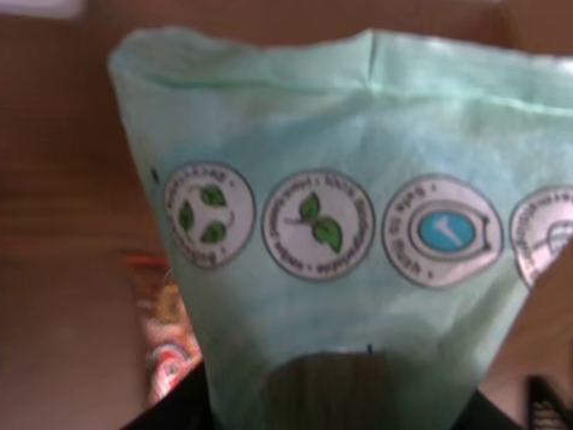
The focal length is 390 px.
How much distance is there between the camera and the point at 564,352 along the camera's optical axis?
49.0 cm

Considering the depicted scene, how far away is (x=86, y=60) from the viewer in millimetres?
320

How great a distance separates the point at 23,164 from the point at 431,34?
535 mm

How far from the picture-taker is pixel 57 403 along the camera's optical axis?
0.848 ft

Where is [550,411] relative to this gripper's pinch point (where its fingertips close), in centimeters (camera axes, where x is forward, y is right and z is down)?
(11.7, 14.8, 8.2)

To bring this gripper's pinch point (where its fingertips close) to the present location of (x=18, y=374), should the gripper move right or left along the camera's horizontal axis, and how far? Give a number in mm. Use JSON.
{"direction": "left", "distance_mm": 173}

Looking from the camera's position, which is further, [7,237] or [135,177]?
[135,177]

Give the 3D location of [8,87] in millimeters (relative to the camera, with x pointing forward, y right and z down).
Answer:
(291, -196, -90)

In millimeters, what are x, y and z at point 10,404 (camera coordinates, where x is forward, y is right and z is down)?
(249, -167, 115)

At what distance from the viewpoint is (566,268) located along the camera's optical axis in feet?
1.773

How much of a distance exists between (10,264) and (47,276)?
22 millimetres

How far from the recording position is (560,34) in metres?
0.636

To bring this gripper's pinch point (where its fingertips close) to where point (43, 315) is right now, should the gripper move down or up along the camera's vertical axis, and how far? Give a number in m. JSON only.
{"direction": "down", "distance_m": 0.032}

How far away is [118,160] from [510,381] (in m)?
0.484

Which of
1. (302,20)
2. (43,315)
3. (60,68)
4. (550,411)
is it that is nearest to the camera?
(550,411)

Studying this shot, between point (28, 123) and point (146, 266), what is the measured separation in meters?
0.131

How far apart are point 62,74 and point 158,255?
156 mm

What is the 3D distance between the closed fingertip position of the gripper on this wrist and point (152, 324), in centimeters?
23.0

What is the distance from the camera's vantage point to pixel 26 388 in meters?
0.254

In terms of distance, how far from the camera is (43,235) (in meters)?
0.278

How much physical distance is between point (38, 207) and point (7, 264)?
0.137 ft

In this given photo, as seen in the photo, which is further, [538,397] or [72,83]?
[72,83]

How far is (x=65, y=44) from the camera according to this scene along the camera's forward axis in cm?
31.6

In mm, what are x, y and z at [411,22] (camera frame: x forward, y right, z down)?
(539, 179, -276)

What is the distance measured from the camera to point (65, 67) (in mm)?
312

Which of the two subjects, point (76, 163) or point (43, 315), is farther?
point (76, 163)

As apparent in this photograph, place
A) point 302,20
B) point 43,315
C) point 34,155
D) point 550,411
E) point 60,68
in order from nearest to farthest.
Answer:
point 550,411, point 43,315, point 34,155, point 60,68, point 302,20
